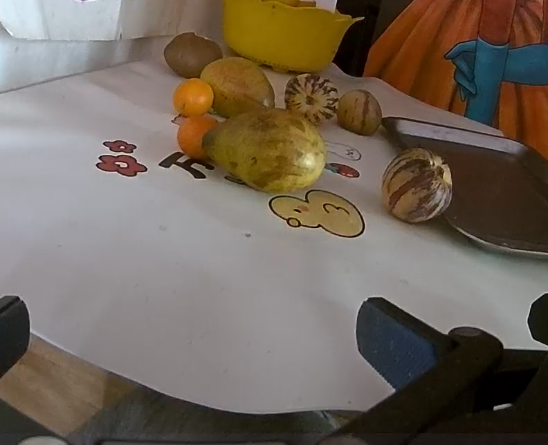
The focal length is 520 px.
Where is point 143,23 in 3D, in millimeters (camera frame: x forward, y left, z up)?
(530, 142, 222)

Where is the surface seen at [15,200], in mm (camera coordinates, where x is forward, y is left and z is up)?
(233, 128, 10)

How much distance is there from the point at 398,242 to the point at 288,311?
0.122m

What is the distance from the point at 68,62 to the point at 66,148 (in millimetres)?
181

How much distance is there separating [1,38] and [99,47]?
0.155 m

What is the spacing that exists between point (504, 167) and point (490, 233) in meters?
0.208

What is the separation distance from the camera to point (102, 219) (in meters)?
0.244

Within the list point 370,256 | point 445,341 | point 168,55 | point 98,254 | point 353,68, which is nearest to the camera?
point 445,341

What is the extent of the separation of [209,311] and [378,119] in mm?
370

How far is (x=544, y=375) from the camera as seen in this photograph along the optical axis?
0.079 meters

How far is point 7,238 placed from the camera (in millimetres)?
205

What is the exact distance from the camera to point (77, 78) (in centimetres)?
43.8

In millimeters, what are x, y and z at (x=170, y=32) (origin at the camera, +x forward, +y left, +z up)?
(614, 128, 243)

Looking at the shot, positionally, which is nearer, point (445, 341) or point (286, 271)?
point (445, 341)

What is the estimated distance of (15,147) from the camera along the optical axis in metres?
0.282

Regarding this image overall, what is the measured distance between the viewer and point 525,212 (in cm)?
43.0

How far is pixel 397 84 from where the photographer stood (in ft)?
3.426

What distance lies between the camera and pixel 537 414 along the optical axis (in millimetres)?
68

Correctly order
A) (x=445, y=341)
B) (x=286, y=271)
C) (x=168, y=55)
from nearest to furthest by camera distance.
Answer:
(x=445, y=341), (x=286, y=271), (x=168, y=55)

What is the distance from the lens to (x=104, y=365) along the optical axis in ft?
0.538

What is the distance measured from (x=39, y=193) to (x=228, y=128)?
0.123 m

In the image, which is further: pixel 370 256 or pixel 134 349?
pixel 370 256

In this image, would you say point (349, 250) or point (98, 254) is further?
point (349, 250)
